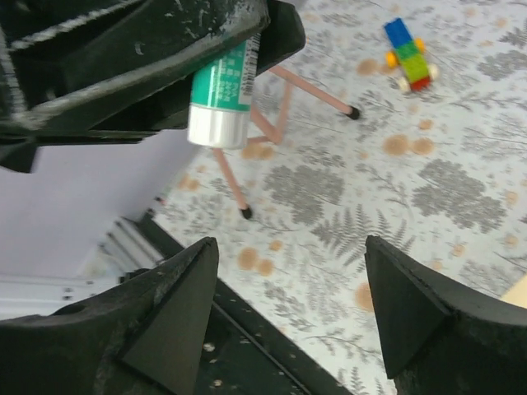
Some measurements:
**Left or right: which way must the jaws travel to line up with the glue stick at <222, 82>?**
left

